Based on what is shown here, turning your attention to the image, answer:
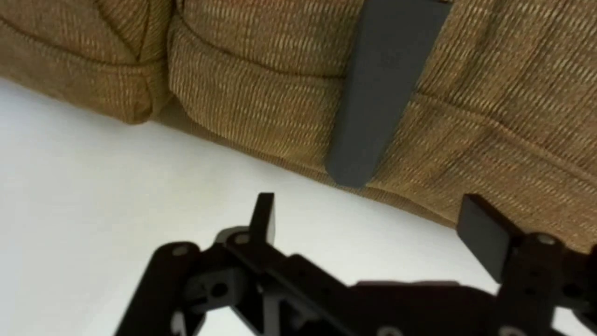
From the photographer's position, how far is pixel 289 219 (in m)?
0.400

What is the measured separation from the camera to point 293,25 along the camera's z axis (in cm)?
22.9

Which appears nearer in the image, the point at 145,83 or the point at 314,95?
the point at 314,95

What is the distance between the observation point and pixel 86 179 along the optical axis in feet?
1.258

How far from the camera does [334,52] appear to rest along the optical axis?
0.233 m

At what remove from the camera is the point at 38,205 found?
1.224 feet

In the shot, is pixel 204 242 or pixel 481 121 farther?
pixel 204 242

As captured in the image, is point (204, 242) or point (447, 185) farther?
point (204, 242)

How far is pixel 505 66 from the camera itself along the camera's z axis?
22.3 cm

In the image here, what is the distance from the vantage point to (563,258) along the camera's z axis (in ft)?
0.361

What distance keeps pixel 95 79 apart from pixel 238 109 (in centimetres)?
11.3

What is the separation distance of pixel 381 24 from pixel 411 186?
16.4cm

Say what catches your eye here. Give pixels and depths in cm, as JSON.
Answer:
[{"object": "remote", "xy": [382, 88], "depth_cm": 22.9}]

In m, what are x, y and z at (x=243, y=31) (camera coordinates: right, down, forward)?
(-0.039, -0.095, 0.236)

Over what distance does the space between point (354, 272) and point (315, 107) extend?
0.734 feet

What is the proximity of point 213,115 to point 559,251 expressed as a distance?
0.249 m

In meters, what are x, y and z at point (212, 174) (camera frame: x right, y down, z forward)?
(-0.104, 0.007, 0.404)

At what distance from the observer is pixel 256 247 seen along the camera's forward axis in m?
0.110
